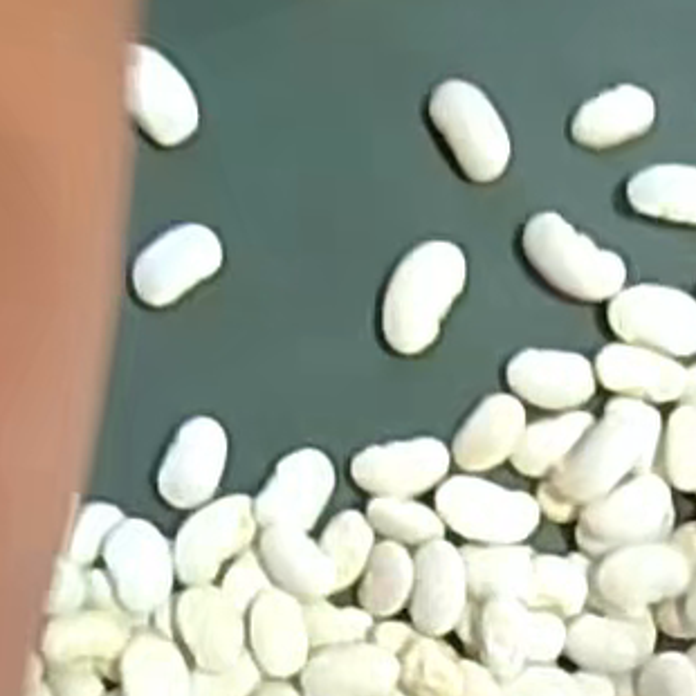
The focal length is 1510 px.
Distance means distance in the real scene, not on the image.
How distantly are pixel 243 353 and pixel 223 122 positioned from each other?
49mm

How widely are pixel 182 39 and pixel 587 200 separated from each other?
3.63 inches

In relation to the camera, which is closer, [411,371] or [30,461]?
[30,461]

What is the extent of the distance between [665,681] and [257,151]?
14.5 centimetres

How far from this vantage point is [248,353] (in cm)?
33.6

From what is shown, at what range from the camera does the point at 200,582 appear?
1.081ft

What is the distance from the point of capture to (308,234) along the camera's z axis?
33.6cm

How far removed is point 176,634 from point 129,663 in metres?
0.012

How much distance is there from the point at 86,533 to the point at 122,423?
2.5cm

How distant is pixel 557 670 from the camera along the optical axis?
319mm

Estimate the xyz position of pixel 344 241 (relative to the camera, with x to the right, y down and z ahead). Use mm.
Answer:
(0, -23, 336)

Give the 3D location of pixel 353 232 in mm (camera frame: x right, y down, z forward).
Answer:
(1, -25, 336)

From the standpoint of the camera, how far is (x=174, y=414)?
0.334 m

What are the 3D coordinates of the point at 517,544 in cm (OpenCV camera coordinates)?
(3.7, 4.3, 32.7)

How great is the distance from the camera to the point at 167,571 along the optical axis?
330 millimetres

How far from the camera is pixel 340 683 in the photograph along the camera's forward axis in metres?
0.320

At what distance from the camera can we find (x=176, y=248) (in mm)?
330

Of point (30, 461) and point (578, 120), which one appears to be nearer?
point (30, 461)

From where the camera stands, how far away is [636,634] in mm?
328

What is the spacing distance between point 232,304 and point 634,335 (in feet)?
0.288
